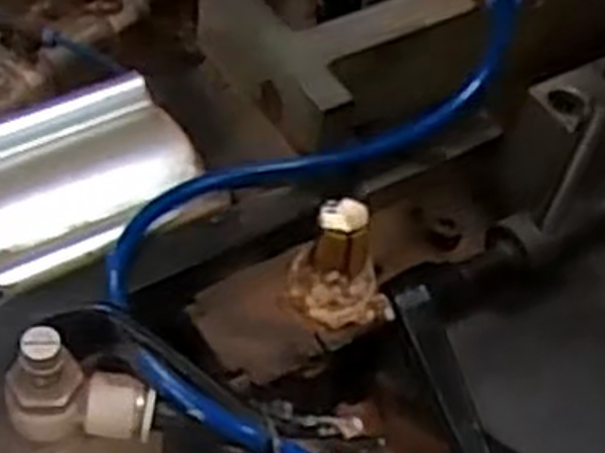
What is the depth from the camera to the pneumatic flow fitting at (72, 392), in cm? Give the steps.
Edges: (4, 393), (156, 394)
True size across the view ≈ 4.2 cm
Size in pixels = √((156 − 4)² + (394 − 393)²) = 152 px
Focal length ≈ 1100 px
Distance = focal length × true size ÷ size in pixels = 1100 × 4.2 ÷ 152 = 30.4 cm
